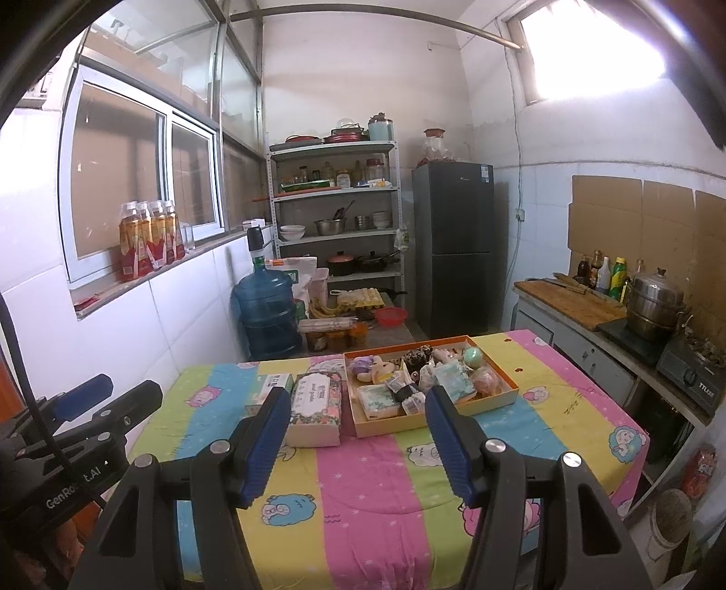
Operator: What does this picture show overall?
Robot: Two robot grippers face a table with a colourful striped cloth holding boxes and a tray of assorted items, in a kitchen with shelves, a dark fridge and a stove.
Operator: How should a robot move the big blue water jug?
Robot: Keep it upright with a firm grip.
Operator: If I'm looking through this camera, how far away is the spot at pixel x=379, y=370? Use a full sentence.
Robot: From where the picture was taken, the spot at pixel x=379, y=370 is about 54 cm away.
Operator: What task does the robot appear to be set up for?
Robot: It seems to be set up to handle the assorted items on the table.
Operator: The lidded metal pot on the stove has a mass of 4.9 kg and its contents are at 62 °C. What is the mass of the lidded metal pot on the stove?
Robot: The lidded metal pot has a mass of 4.9 kg.
